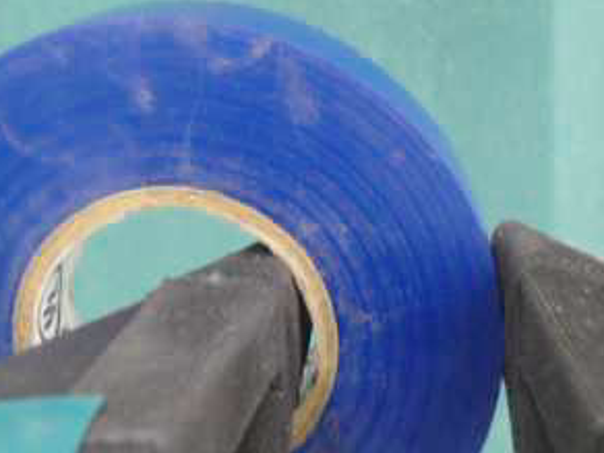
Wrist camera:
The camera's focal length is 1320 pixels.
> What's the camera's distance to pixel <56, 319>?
146 mm
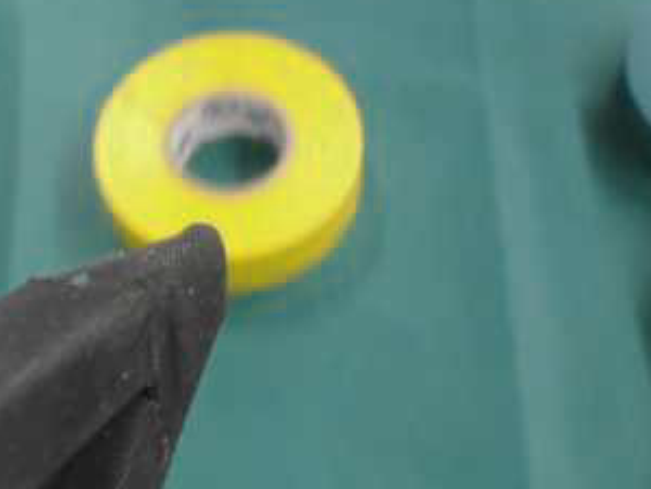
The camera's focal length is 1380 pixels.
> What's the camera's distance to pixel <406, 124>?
420 mm
